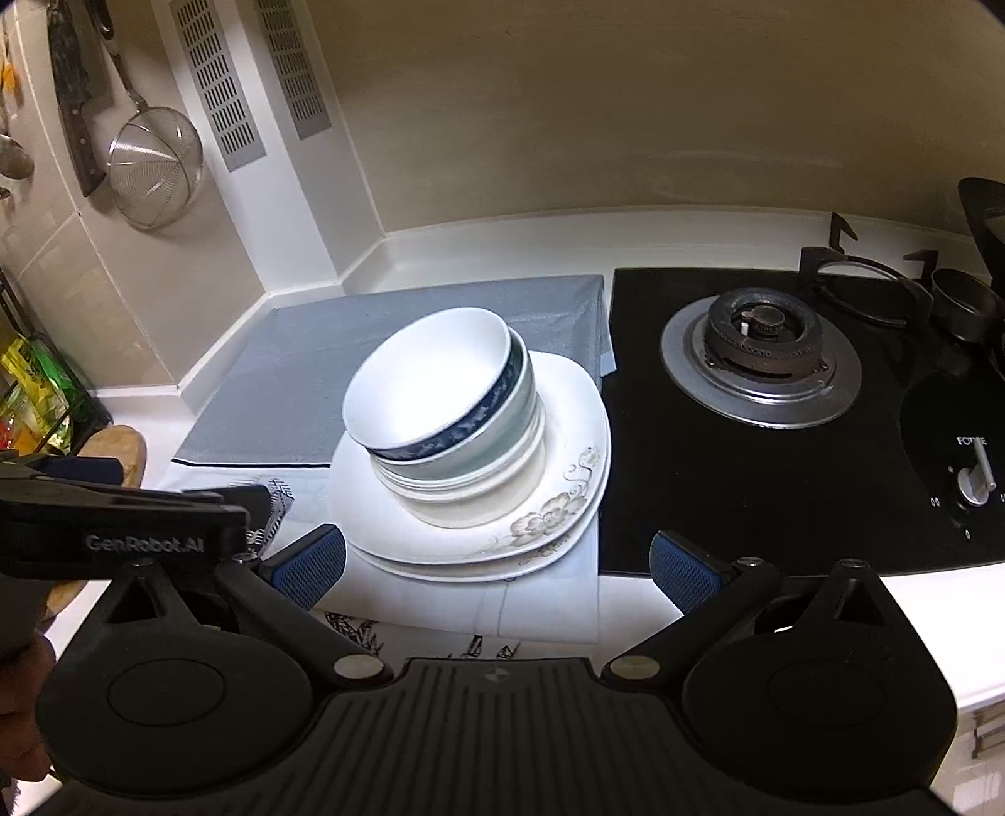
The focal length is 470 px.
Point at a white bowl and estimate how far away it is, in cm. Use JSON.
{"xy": [431, 372], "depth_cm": 31.6}
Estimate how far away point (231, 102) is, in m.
0.437
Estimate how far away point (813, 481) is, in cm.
29.3
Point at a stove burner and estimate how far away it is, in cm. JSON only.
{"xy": [793, 378], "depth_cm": 35.3}
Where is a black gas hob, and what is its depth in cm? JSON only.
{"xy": [867, 483], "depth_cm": 27.7}
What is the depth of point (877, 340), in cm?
37.8
